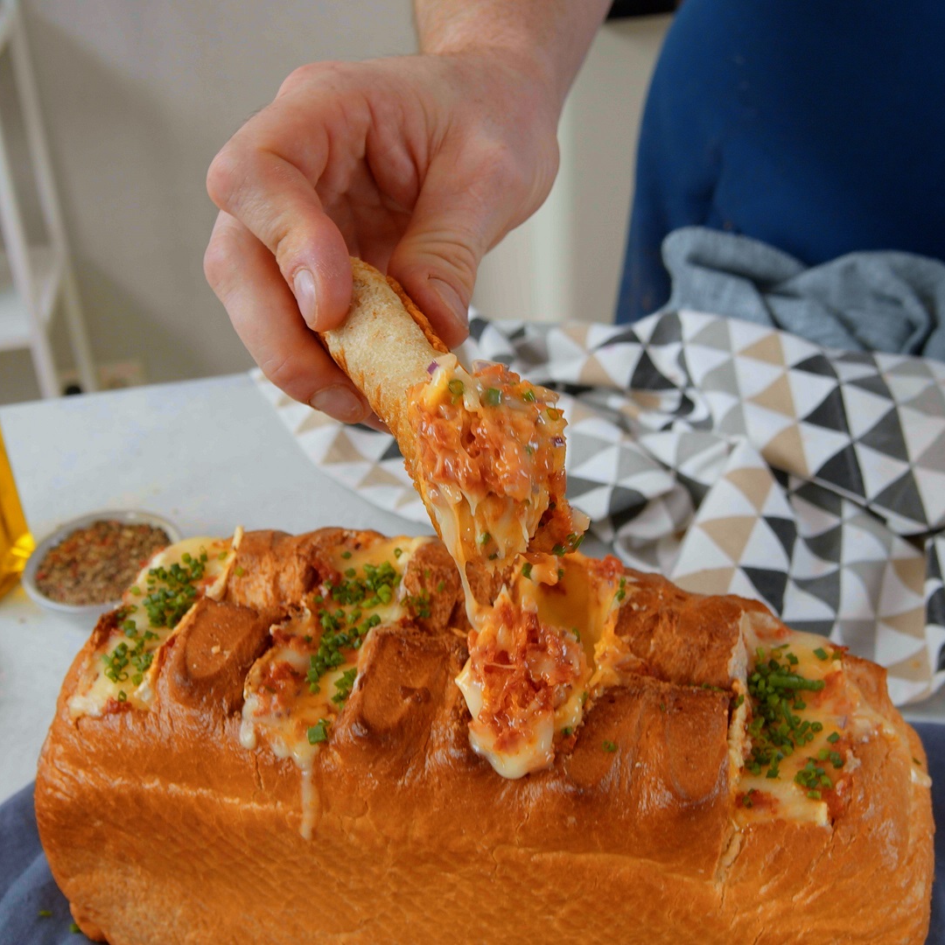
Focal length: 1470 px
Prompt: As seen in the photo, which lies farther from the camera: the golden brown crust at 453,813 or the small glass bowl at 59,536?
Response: The small glass bowl lies farther out.

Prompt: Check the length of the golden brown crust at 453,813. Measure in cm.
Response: Approximately 28.9 cm.

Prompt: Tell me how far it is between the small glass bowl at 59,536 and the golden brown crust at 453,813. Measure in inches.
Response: roughly 11.1 in

